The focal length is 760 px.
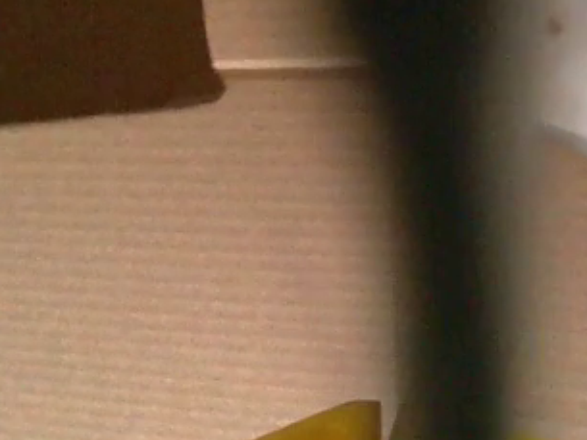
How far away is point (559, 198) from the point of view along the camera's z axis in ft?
0.489

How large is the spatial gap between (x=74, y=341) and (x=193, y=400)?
34mm

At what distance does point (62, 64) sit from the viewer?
0.559ft

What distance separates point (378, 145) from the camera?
0.156m

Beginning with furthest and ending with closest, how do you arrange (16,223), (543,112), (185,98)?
(16,223), (185,98), (543,112)

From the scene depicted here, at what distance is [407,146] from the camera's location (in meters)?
0.154

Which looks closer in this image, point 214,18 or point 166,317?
point 214,18

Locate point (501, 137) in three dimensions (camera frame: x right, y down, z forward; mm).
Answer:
(42, -17, 149)

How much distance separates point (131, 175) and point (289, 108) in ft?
0.134

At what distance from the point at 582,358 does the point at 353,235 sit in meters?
0.055

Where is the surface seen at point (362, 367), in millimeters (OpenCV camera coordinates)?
(16, 33, 172)

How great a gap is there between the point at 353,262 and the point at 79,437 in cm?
9.1

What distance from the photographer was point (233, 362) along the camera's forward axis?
0.598 ft

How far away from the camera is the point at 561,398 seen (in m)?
0.160

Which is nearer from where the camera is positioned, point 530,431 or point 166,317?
point 530,431

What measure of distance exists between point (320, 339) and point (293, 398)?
16 millimetres

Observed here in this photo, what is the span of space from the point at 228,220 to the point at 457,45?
64 millimetres

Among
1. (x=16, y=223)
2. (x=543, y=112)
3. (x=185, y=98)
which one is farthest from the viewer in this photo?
(x=16, y=223)

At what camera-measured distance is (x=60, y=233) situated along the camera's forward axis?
189mm

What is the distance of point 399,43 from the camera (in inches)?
5.88

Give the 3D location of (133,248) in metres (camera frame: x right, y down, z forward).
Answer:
(-0.037, 0.006, 0.183)

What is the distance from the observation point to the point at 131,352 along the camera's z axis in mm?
193

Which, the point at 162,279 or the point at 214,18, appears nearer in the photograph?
the point at 214,18
